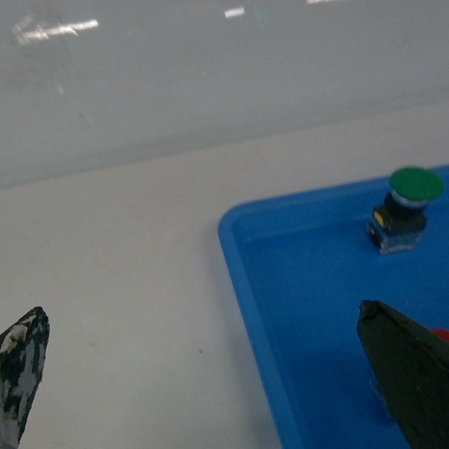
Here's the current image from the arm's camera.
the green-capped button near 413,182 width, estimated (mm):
39
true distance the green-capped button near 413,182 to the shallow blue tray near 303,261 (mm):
109
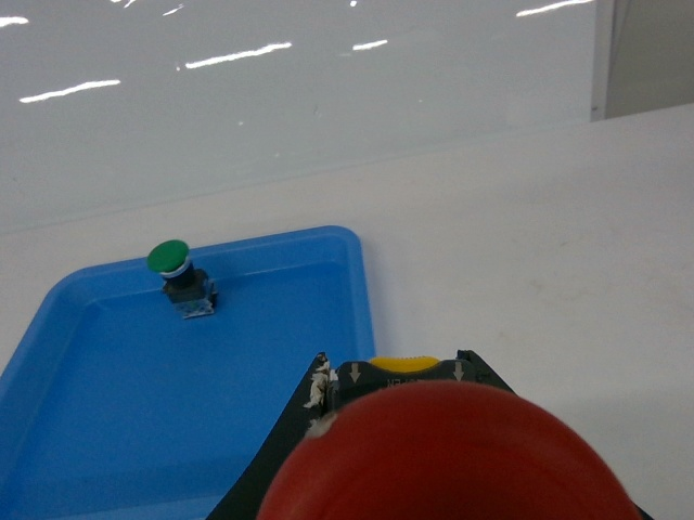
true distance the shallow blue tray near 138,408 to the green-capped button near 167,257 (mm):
129
